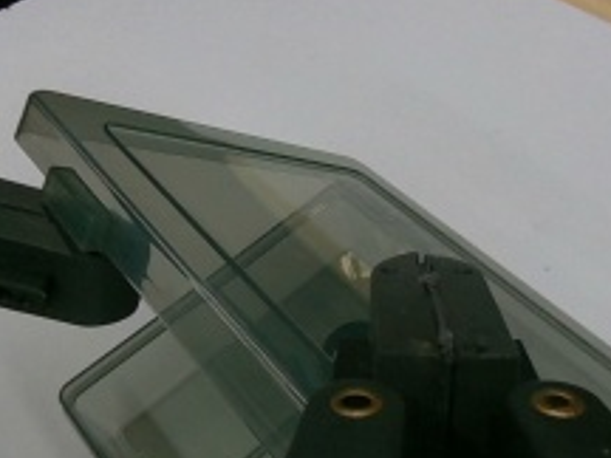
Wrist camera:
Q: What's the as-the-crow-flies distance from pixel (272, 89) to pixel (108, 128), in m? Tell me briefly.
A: About 0.211m, straight-line.
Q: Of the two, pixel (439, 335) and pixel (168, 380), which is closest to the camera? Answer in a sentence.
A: Pixel (439, 335) is nearer the lens.
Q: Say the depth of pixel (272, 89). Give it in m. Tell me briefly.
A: About 0.359m.
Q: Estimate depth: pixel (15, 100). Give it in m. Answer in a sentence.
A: It's 0.391m away.
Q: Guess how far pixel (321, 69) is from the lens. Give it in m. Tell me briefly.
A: Somewhere near 0.362m.
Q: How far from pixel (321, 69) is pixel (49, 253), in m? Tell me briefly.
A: ~0.253m
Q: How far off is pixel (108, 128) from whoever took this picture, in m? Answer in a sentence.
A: It's roughly 0.157m from the lens.
